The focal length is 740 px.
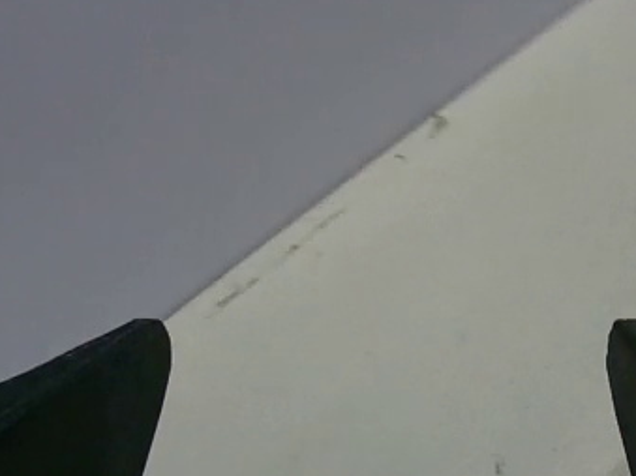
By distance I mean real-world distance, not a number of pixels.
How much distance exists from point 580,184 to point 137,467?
0.307 metres

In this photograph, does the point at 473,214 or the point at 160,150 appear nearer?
the point at 160,150

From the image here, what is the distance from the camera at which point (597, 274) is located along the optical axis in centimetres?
36.0

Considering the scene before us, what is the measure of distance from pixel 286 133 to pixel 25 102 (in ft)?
0.424

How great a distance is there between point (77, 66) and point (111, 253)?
114 millimetres

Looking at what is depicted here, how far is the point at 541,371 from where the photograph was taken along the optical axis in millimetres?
349

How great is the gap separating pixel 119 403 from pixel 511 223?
0.958 feet

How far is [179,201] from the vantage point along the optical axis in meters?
0.383

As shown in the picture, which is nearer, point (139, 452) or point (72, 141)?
point (139, 452)

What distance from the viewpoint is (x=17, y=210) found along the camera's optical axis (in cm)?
33.7

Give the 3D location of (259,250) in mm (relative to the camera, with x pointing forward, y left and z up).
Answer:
(431, 32, -7)

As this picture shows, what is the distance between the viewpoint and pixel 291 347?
39.9 centimetres

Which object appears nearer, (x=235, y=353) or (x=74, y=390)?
(x=74, y=390)

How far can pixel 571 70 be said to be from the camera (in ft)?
1.360

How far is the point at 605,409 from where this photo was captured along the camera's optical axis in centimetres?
33.2

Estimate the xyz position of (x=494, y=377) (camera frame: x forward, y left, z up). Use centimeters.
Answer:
(35.6, -8.8, -7.0)

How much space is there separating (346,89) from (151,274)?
0.476 ft

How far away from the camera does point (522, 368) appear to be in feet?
1.158

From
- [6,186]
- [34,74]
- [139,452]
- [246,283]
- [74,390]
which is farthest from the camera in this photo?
[246,283]

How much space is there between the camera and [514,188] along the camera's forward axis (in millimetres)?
394

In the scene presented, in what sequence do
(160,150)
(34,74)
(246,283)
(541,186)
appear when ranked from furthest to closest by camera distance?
(246,283)
(541,186)
(160,150)
(34,74)

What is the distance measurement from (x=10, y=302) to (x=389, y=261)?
0.622ft

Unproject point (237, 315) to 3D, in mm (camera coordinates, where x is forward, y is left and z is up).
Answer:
(418, 44, -44)
